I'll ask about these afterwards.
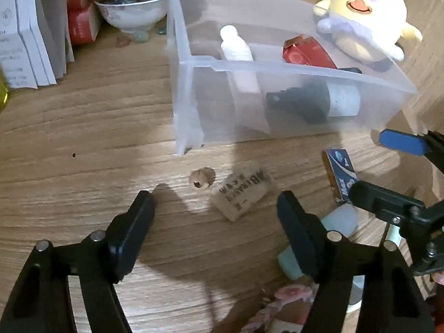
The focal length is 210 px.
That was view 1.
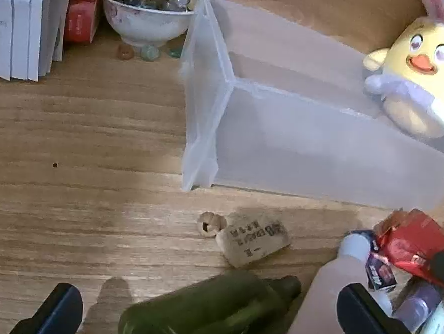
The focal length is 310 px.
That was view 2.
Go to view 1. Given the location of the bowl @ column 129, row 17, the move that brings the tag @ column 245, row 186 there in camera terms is 114 millimetres left, 165 millimetres up and 62 millimetres forward.
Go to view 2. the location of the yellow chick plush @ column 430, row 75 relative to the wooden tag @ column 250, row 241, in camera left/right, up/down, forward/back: 260 millimetres right, 179 millimetres up and 131 millimetres forward
